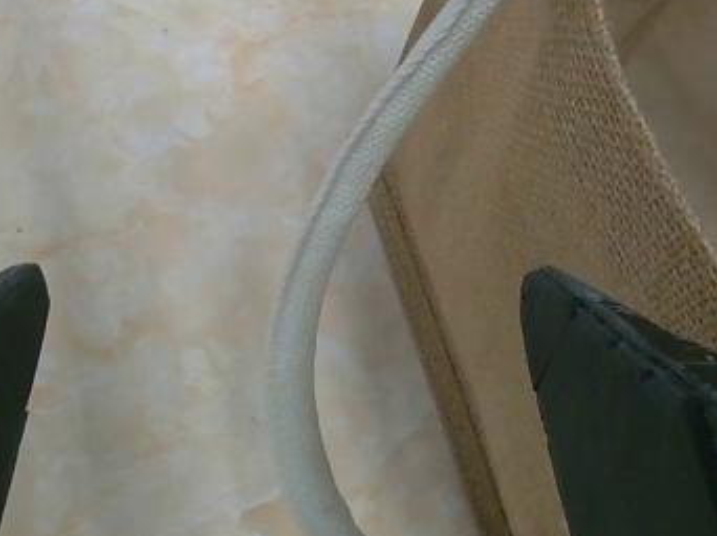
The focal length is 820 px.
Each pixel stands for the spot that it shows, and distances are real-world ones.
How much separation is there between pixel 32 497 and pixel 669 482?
0.31 m

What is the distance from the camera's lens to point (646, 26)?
0.39 meters

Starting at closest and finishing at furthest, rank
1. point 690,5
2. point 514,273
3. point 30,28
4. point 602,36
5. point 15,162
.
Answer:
point 602,36
point 514,273
point 690,5
point 15,162
point 30,28

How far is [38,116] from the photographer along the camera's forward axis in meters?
0.41

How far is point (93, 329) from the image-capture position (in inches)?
14.84

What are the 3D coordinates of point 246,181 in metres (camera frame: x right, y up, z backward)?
(-0.059, 0.045, -0.421)

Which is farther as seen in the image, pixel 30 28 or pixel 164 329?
pixel 30 28

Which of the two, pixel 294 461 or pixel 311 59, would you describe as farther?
pixel 311 59

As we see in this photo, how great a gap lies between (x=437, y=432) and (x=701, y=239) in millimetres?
255

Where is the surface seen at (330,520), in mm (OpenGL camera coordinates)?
(-9, -70, -237)

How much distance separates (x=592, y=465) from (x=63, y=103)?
1.218 feet

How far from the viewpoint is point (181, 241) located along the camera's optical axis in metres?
0.40

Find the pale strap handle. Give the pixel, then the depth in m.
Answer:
(296, 317), 0.243 m

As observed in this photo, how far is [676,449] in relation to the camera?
9.7 cm

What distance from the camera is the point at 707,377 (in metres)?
0.10

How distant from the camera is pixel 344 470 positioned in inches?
14.76

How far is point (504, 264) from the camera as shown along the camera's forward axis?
0.793 ft

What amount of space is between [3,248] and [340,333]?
16.8cm
